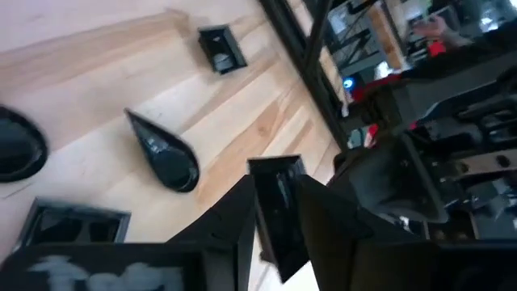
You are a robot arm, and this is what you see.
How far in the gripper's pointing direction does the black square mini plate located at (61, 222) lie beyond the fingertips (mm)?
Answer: 51 mm
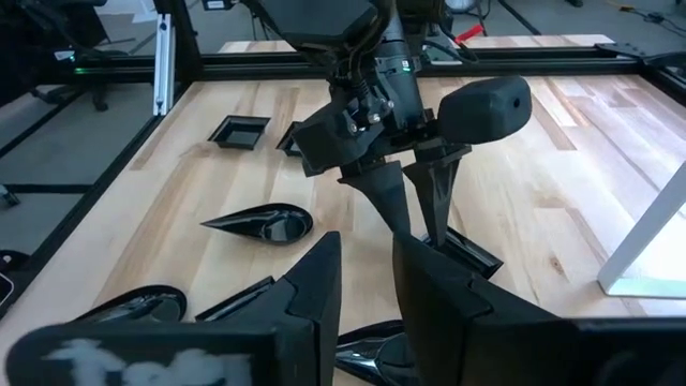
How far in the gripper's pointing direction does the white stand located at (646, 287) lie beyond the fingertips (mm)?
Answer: 132 mm
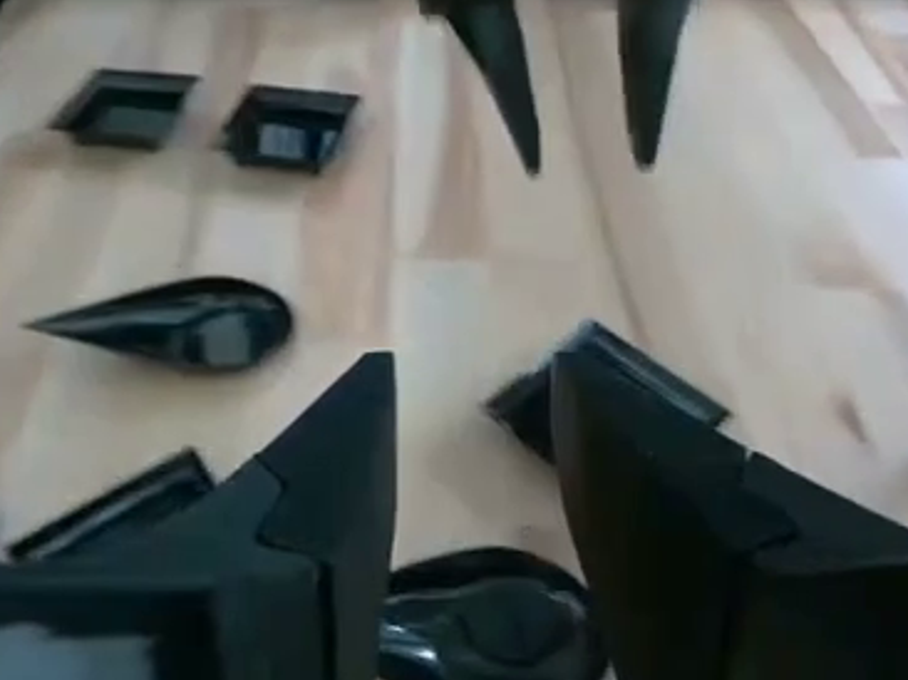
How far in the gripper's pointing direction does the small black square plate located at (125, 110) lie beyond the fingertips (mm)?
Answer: 340 mm
